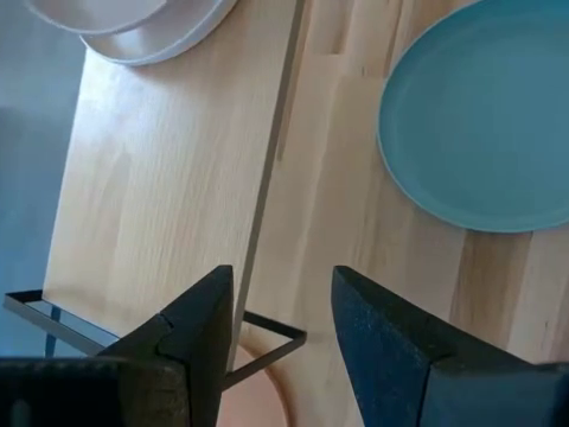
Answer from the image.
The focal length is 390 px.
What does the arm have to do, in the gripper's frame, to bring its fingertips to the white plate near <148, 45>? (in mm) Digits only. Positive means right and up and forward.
(-85, 77, 198)

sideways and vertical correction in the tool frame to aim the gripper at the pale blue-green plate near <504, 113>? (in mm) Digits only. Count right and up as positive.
(191, 29)

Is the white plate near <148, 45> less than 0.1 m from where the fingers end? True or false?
false

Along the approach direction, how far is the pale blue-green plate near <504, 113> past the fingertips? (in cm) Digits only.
22.0

